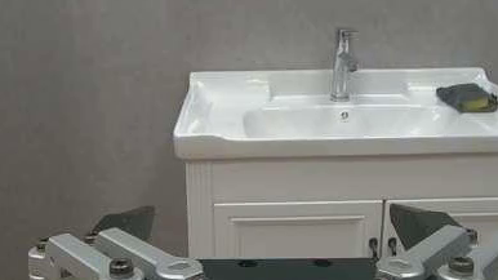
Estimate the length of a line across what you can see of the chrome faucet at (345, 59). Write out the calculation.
Actual size: about 18.9 cm
Opposite edges: (342, 100), (348, 28)
Size in pixels = sqrt((348 - 342)^2 + (100 - 28)^2) = 72 px
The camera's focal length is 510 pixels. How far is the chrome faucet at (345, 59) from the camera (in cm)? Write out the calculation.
Distance from the camera = focal length * actual size / size in pixels = 510 * 18.9 / 72 = 133.9 cm
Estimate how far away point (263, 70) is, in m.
1.39
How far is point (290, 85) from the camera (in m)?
1.37
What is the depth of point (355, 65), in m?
1.28
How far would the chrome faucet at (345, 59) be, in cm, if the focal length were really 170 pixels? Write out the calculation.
Distance from the camera = focal length * actual size / size in pixels = 170 * 18.9 / 72 = 44.6 cm
